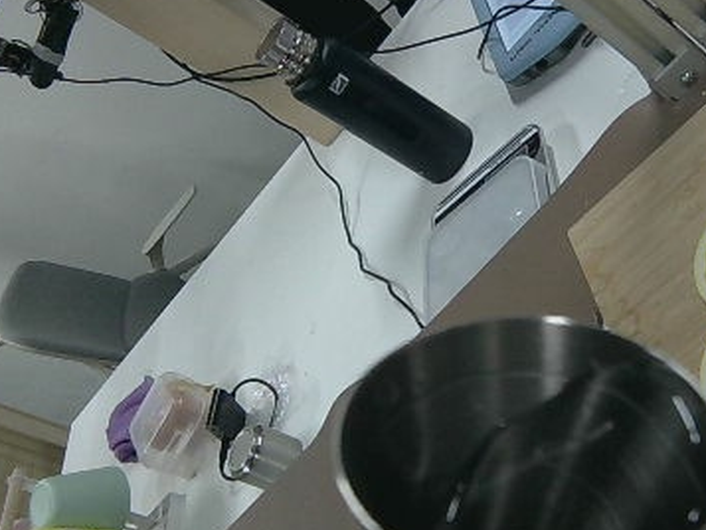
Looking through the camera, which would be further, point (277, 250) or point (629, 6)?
point (277, 250)

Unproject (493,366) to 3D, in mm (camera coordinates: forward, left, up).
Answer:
(222, -34, -25)

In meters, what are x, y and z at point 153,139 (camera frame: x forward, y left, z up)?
(2.648, 0.559, 0.356)

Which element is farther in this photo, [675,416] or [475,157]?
[475,157]

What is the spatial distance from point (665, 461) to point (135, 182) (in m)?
2.627

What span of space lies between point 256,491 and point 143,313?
3.744 ft

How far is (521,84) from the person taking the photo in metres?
0.885

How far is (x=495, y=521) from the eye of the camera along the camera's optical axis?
0.224 m

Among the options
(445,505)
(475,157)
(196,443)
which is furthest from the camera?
(196,443)

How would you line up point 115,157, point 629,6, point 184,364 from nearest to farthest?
point 629,6, point 184,364, point 115,157

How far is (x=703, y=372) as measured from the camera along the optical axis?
0.398m

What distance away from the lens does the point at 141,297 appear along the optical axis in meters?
2.111

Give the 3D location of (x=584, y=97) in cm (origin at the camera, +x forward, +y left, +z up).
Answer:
(79.6, -20.5, 14.8)

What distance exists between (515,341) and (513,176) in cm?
57.1

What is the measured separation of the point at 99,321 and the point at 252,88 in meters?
0.944

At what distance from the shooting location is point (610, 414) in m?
0.216

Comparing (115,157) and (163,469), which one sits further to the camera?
(115,157)

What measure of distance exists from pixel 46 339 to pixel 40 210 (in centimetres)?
102.2

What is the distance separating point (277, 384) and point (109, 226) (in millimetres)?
1870

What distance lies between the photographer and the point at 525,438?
8.81 inches

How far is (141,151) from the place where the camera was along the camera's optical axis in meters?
2.664

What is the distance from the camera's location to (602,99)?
2.540 ft

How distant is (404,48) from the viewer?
3.882 feet
